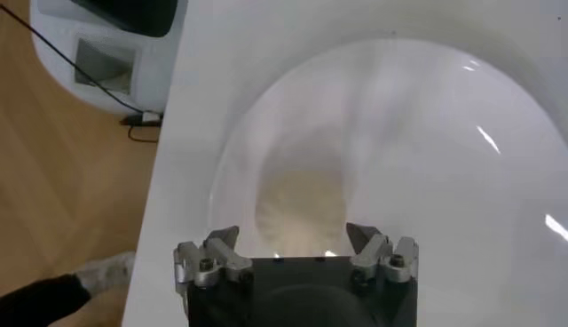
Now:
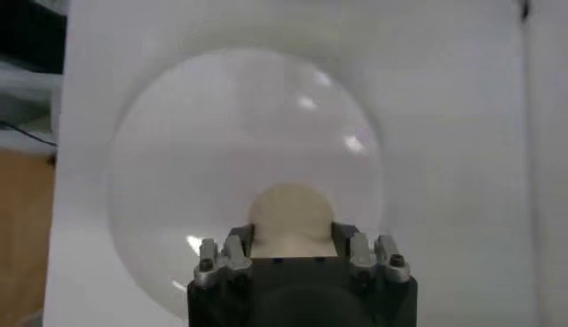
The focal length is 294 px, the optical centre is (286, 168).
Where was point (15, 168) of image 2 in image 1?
[90, 122]
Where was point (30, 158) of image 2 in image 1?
[104, 115]
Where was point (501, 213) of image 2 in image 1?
out of view
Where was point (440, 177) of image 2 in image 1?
out of view
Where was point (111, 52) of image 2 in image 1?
[239, 20]
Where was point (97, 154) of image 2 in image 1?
[205, 144]
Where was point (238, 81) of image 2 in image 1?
[400, 80]
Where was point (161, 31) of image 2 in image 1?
out of view
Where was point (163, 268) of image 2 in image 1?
hidden
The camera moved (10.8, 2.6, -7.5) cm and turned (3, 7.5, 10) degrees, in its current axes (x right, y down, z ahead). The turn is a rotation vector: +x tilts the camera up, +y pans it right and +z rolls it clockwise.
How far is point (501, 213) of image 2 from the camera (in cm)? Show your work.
Same point in image 1: out of view, so can't triangulate
Estimated depth ≈ 38.2 cm
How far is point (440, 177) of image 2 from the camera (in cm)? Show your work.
Same point in image 1: out of view, so can't triangulate
Estimated depth ≈ 37.8 cm
